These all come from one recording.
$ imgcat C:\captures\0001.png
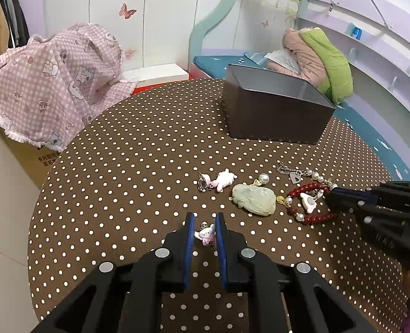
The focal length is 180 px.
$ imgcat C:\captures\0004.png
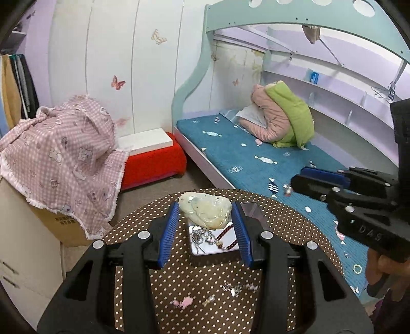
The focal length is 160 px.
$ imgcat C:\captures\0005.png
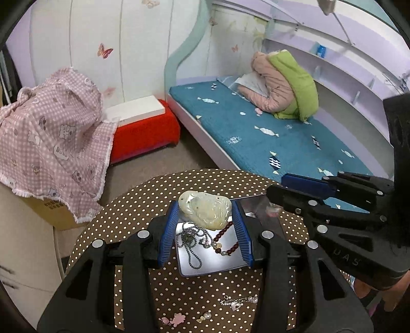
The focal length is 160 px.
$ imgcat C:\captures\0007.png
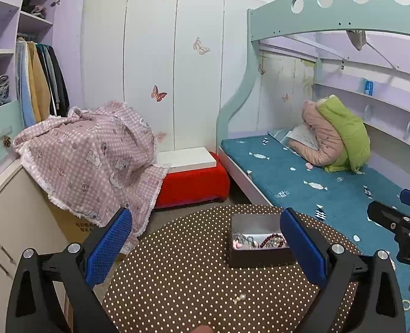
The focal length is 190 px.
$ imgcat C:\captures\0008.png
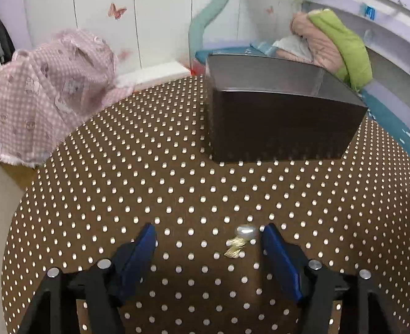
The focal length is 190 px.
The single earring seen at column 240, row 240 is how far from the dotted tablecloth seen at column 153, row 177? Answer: about 85 millimetres
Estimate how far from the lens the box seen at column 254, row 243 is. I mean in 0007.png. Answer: about 380 millimetres
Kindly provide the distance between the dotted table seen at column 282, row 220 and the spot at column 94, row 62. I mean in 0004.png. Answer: about 1479 millimetres
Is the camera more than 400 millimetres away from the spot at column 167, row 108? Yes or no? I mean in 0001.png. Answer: no
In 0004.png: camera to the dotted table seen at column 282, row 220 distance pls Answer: about 341 millimetres
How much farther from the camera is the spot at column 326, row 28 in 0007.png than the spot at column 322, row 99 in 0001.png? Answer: 373 millimetres
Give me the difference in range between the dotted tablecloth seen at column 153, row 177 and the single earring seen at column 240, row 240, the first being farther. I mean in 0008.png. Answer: about 37 millimetres
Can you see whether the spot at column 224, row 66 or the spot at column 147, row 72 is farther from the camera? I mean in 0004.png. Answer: the spot at column 224, row 66
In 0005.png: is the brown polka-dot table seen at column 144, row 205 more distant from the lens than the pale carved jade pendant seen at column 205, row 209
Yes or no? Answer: yes
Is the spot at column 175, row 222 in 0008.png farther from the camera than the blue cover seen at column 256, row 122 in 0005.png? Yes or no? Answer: no
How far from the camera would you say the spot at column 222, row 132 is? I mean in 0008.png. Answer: about 138 millimetres
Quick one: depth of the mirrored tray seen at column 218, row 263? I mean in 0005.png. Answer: about 206 millimetres
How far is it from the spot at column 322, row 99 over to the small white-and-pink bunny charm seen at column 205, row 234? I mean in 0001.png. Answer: about 247 millimetres
